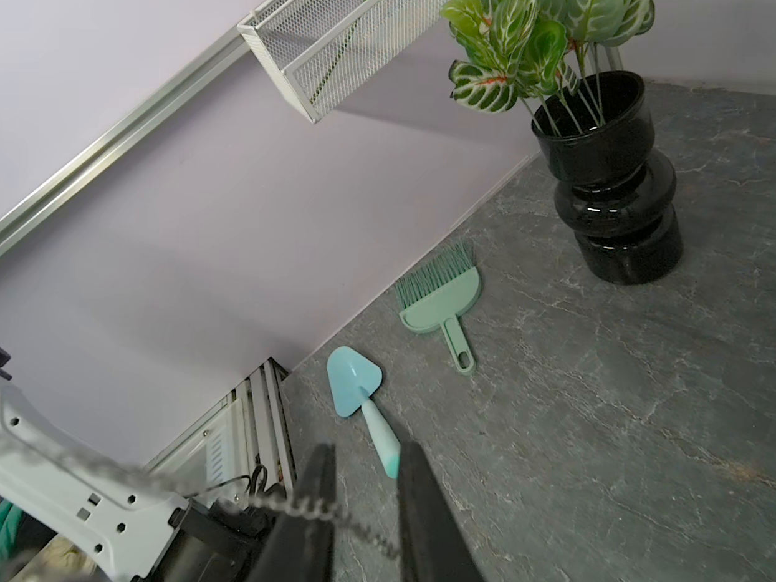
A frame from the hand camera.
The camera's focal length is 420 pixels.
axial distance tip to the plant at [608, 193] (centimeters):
29.0
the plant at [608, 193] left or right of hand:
right
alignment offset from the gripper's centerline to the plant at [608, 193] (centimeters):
21.8 to the right, 5.1 down
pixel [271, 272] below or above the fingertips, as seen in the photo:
above
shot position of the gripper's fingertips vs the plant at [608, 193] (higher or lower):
lower
